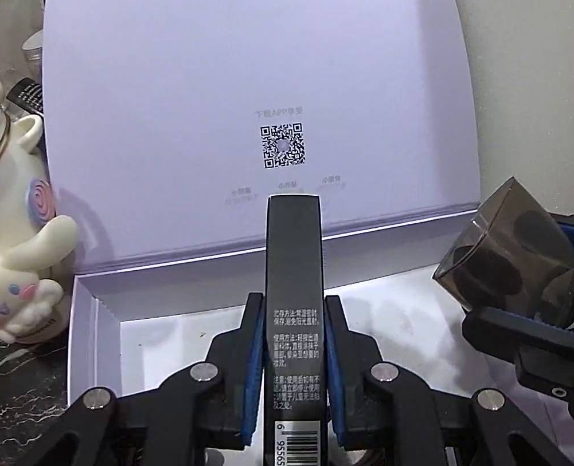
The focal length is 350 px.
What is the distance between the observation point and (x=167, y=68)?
0.448 ft

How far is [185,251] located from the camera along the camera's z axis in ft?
0.51

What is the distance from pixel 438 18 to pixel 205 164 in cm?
14.7

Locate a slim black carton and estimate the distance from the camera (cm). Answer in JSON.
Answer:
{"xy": [293, 342], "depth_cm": 9.9}

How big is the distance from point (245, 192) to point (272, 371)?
0.08 meters

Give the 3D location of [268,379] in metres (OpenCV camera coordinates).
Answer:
(-0.005, 0.042, 0.095)

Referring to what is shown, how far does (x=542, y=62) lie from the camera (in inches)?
5.19

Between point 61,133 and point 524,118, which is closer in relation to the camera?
point 61,133

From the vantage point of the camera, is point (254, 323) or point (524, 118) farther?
point (524, 118)

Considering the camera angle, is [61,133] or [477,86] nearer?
[61,133]

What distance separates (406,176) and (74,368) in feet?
0.59

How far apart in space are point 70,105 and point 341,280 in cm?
17.2

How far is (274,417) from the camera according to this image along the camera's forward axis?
0.09 m

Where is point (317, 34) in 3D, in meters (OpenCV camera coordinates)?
(0.014, -0.093, 0.145)

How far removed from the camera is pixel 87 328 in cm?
14.7

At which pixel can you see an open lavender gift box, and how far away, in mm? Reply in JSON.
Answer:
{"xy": [258, 67], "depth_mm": 144}

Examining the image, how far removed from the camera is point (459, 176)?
0.572 feet

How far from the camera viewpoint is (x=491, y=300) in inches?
3.74

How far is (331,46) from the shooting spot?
147 mm
